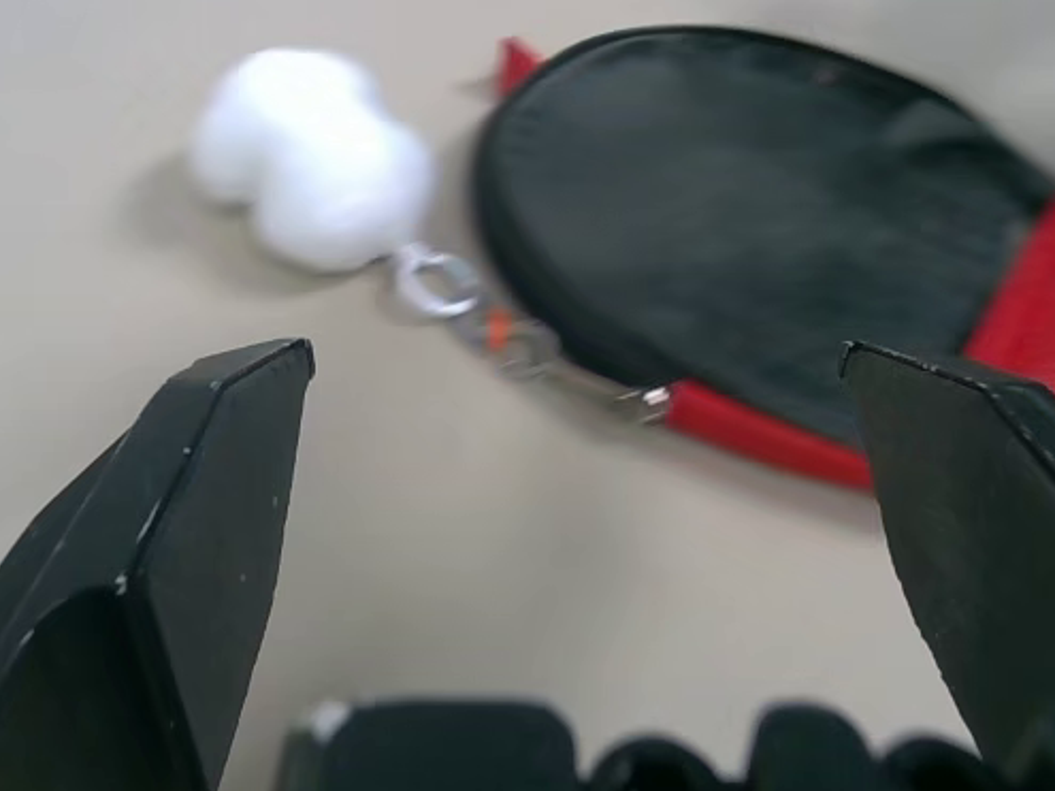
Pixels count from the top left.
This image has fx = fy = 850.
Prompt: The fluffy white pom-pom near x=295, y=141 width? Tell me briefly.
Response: My estimate is 62 mm.

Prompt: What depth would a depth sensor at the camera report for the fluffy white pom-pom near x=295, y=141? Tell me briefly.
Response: Depth: 210 mm.

